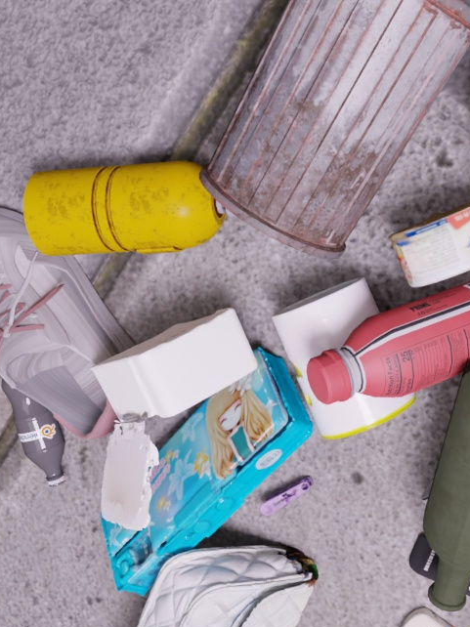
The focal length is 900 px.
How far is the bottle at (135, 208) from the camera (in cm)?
71.7
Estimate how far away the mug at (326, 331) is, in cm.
70.7
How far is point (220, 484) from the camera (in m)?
0.736
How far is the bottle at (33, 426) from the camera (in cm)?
80.3
